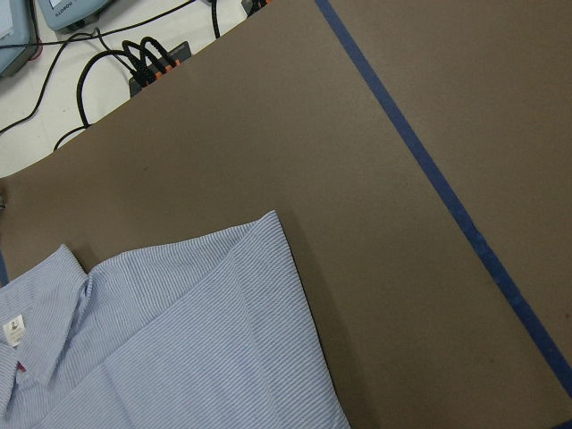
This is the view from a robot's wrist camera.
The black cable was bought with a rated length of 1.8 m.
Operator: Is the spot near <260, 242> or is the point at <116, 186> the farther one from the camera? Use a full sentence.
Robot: In terms of distance to the camera, between the spot near <260, 242> and the point at <116, 186> the larger belongs to the point at <116, 186>.
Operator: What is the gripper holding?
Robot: No gripper is visible
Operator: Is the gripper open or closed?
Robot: Can't tell; it isn't in view
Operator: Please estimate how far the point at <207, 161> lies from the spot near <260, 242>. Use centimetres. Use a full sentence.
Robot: Between the point at <207, 161> and the spot near <260, 242>, the distance is 9.7 centimeters.
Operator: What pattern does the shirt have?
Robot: The shirt has thin blue and white stripes.
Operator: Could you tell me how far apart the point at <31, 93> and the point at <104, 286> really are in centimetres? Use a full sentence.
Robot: As the crow flies, the point at <31, 93> to the point at <104, 286> is 40.7 centimeters.
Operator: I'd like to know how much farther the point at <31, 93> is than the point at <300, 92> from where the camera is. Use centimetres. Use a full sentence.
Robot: The depth of the point at <31, 93> exceeds that of the point at <300, 92> by 25.7 centimeters.
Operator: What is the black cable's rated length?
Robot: 1.8 m
